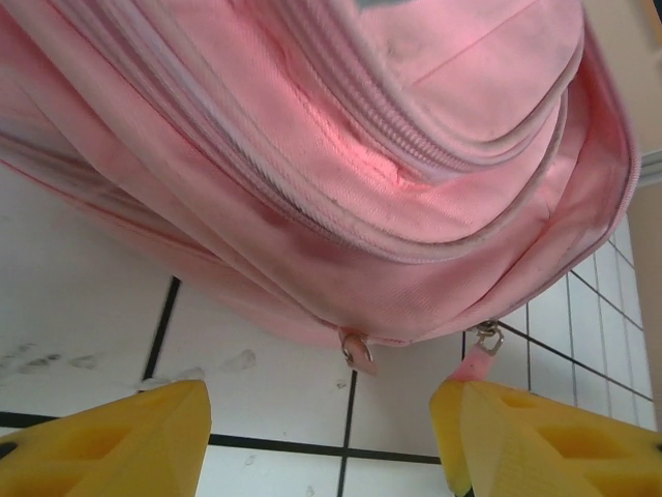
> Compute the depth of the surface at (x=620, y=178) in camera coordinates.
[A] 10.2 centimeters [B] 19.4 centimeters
B
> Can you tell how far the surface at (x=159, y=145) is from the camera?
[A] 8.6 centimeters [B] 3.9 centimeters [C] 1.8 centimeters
A
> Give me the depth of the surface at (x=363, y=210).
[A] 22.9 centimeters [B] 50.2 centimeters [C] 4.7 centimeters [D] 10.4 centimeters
D
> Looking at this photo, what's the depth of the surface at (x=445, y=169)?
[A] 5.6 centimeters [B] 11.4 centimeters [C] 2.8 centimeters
B
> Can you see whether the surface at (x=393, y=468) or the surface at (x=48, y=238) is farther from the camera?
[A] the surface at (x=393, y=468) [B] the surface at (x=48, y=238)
A
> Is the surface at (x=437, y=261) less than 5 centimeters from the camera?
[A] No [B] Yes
A
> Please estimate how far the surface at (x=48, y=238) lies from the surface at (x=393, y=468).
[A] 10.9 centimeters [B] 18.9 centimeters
B
